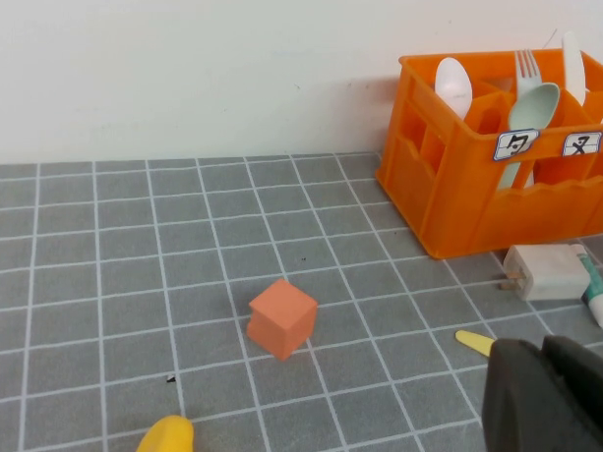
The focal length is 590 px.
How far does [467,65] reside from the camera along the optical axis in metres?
0.59

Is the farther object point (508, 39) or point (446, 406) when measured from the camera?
point (508, 39)

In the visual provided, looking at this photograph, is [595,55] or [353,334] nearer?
[353,334]

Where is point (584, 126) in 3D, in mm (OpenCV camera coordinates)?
(234, -83, 496)

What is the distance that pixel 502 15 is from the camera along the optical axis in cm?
63.2

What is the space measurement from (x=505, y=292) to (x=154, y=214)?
0.33 metres

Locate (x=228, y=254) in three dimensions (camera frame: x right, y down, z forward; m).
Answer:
(-0.066, 0.025, 0.538)

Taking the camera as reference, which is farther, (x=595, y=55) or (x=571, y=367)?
(x=595, y=55)

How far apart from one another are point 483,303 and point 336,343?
145 mm

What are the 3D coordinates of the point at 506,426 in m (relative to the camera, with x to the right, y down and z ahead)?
(0.034, 0.033, 0.098)

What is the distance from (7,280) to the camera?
0.49m

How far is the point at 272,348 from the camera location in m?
0.45

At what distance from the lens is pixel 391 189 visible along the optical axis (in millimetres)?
624

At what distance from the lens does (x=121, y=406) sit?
40.7cm

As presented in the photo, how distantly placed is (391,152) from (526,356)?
522mm

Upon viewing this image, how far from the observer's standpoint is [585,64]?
0.60m

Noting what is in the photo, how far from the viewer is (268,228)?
22.52 inches

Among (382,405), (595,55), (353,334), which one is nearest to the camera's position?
(382,405)

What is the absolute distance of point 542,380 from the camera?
9.2cm

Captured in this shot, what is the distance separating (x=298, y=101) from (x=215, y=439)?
37.6 centimetres

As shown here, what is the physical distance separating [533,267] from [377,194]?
0.18m

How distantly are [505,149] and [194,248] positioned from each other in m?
0.28

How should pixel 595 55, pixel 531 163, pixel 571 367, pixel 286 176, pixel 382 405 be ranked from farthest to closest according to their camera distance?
pixel 595 55 > pixel 286 176 > pixel 531 163 > pixel 382 405 > pixel 571 367
